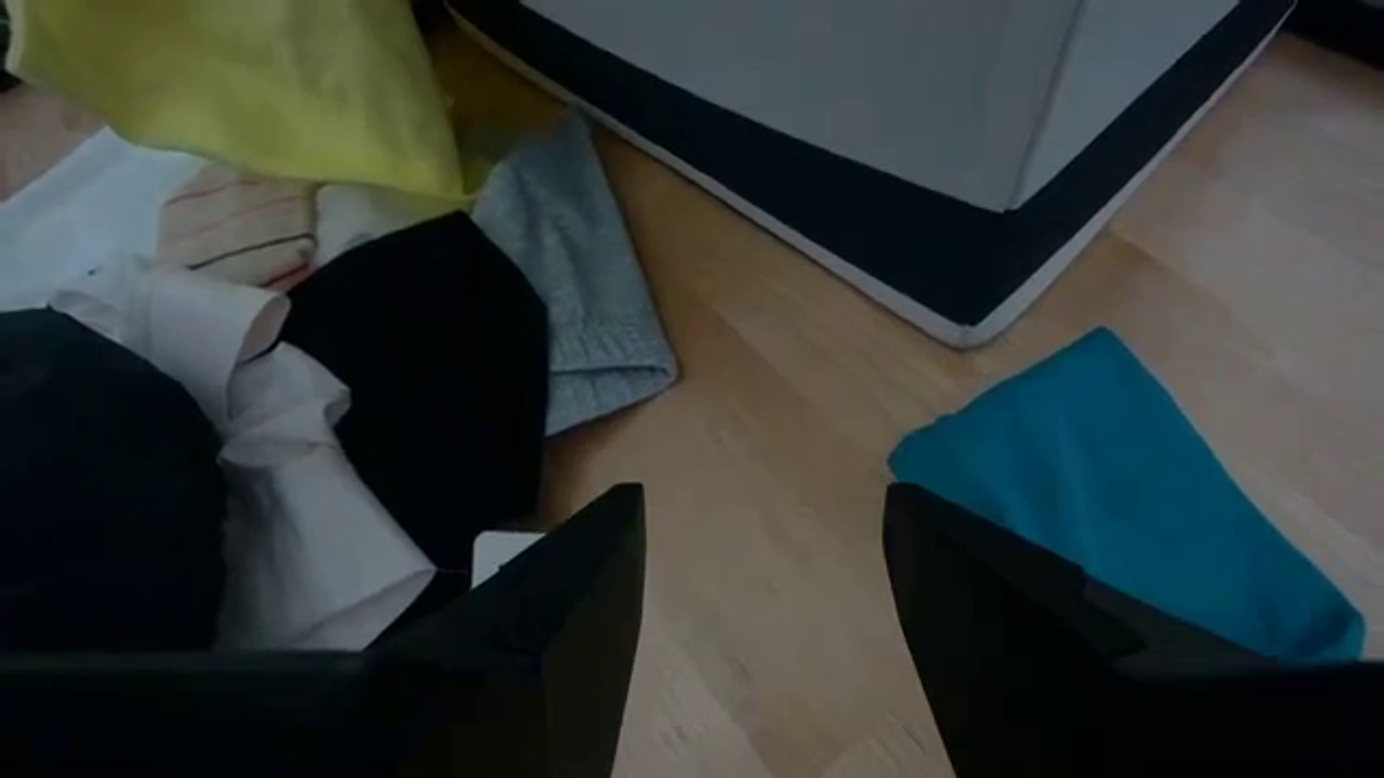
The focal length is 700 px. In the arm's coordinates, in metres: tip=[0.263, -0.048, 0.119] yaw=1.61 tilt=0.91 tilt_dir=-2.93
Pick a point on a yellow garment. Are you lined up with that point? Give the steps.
Yellow garment: at (282, 87)
Going straight down, the gripper lands at: (817, 654)
Offset right in the picture ≈ -0.167 m
Offset up in the picture ≈ 0.183 m
Picture right, in the arm's axes = (cos(yaw), sin(yaw)) = (cos(1.61), sin(1.61)) = (-0.039, 0.999)
Picture up, in the arm's axes = (-sin(yaw), cos(yaw)) = (-0.999, -0.039)
Move = offset right × picture right + offset up × picture up = -0.167 × (-0.039, 0.999) + 0.183 × (-0.999, -0.039) = (-0.176, -0.174) m
Goal = tip + move = (0.263, -0.048) + (-0.176, -0.174) = (0.087, -0.222) m
Distance to move = √((-0.176)² + (-0.174)²) = 0.247 m
Lined up (within 0.02 m)? 0.247 ≥ 0.02, so no
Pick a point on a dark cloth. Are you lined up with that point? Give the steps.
Dark cloth: at (420, 316)
Going straight down, the gripper lands at: (817, 654)
Offset right in the picture ≈ -0.127 m
Offset up in the picture ≈ 0.111 m
Picture right, in the arm's axes = (cos(yaw), sin(yaw)) = (cos(1.61), sin(1.61)) = (-0.039, 0.999)
Picture up, in the arm's axes = (-sin(yaw), cos(yaw)) = (-0.999, -0.039)
Move = offset right × picture right + offset up × picture up = -0.127 × (-0.039, 0.999) + 0.111 × (-0.999, -0.039) = (-0.106, -0.131) m
Goal = tip + move = (0.263, -0.048) + (-0.106, -0.131) = (0.157, -0.179) m
Distance to move = √((-0.106)² + (-0.131)²) = 0.169 m
Lined up (within 0.02 m)? 0.169 ≥ 0.02, so no
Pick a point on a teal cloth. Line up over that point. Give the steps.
Teal cloth: at (1073, 457)
Going straight down, the gripper lands at: (817, 654)
Offset right in the picture ≈ 0.080 m
Offset up in the picture ≈ 0.047 m
Picture right, in the arm's axes = (cos(yaw), sin(yaw)) = (cos(1.61), sin(1.61)) = (-0.039, 0.999)
Picture up, in the arm's axes = (-sin(yaw), cos(yaw)) = (-0.999, -0.039)
Move = offset right × picture right + offset up × picture up = 0.080 × (-0.039, 0.999) + 0.047 × (-0.999, -0.039) = (-0.050, 0.078) m
Goal = tip + move = (0.263, -0.048) + (-0.050, 0.078) = (0.213, 0.030) m
Distance to move = √((-0.050)² + 0.078²) = 0.093 m
Already lined up (within 0.02 m)? 0.093 ≥ 0.02, so no
